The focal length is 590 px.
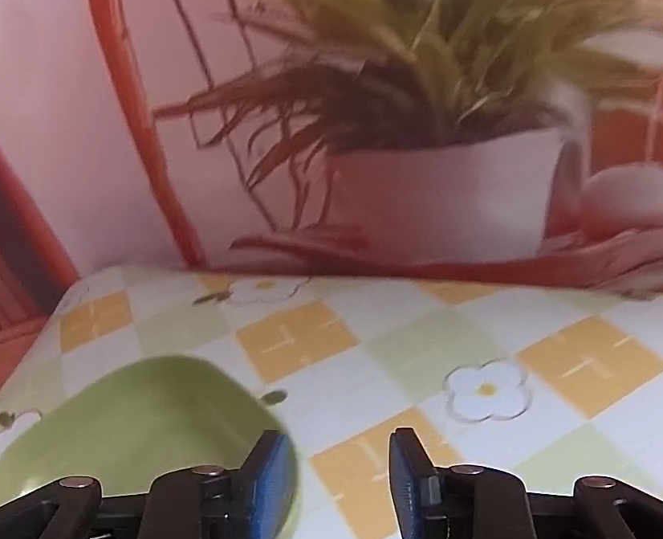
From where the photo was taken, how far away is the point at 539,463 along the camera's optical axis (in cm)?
23.6

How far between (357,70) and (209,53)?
8.8cm

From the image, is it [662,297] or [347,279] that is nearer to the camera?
[662,297]

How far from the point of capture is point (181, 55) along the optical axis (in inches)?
13.41

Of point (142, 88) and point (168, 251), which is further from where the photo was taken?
point (168, 251)

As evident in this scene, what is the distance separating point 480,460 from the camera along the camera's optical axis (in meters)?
0.25

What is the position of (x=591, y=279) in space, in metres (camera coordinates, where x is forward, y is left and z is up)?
(0.384, -0.178, -0.005)

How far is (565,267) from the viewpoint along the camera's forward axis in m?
0.38

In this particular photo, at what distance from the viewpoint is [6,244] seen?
47.7cm

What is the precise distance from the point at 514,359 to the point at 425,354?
0.05 metres

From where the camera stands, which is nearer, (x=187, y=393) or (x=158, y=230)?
(x=187, y=393)

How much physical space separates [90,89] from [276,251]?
0.18 m

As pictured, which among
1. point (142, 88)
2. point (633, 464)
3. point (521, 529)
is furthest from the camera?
point (142, 88)

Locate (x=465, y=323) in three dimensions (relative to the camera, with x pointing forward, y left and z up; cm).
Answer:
(32.4, -7.3, -2.9)

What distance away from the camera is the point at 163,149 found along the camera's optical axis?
39.2cm

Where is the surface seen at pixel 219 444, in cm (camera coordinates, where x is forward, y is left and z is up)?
(27.6, 5.4, -8.3)

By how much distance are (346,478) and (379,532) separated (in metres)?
0.03

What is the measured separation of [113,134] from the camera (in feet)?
1.28

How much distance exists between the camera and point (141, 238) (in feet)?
1.51

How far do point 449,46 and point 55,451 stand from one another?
30.4 cm

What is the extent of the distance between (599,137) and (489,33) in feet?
0.32

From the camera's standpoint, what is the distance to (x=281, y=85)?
347mm

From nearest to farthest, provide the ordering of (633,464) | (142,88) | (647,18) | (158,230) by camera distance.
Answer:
(633,464) < (647,18) < (142,88) < (158,230)
